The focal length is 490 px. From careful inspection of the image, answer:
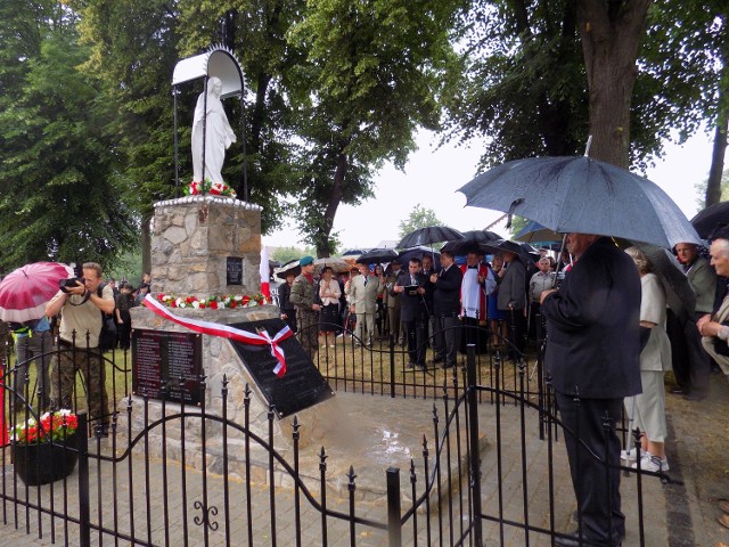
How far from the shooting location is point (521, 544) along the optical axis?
3186 millimetres

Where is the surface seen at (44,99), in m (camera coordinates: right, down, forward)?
(-11.14, -6.05, 16.97)

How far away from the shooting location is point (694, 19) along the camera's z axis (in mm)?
10148

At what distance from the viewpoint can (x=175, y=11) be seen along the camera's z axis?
47.5 feet

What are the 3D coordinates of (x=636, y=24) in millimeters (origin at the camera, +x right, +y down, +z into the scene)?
(4207, -3854, 7539)

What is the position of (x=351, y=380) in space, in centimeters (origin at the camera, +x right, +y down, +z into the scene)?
(-20, 160, 730)

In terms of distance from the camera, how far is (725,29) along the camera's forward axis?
1013 centimetres

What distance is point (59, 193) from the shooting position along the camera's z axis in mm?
18078

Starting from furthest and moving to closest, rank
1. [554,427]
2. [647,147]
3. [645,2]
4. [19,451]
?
1. [647,147]
2. [645,2]
3. [554,427]
4. [19,451]

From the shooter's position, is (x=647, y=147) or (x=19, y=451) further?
(x=647, y=147)

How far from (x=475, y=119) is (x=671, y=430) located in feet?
35.8

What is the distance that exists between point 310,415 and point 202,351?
1254mm

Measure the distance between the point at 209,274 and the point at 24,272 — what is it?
2.25 metres

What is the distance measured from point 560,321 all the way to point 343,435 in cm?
270

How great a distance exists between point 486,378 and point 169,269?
5151mm

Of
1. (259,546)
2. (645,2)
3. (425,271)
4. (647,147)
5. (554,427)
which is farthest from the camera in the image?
(647,147)

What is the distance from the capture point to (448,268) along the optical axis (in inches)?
340

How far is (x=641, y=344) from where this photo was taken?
4098 millimetres

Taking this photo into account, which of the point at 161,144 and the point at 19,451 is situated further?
the point at 161,144

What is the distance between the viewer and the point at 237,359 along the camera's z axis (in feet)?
15.5

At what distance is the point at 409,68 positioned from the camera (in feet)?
46.4

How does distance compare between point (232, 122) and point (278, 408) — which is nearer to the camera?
point (278, 408)

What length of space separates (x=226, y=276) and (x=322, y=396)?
165 cm
